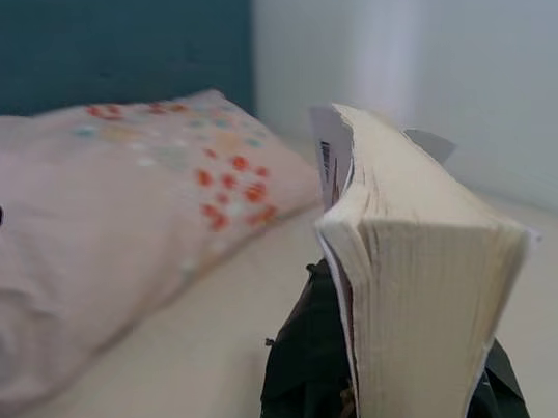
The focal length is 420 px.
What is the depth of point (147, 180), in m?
0.617
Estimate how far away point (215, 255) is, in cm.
67.3
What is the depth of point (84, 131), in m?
0.633
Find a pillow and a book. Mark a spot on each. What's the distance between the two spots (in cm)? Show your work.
Pillow: pixel (126, 199), depth ≈ 58.1 cm
Book: pixel (425, 261), depth ≈ 6.1 cm
Offset in the image plane ≈ 29.9 cm
Depth offset = 58.1 − 6.1 = 52.0 cm
Total distance = √(offset in the image plane² + depth offset²) = √(29.9² + 52.0²) = 60.0 cm
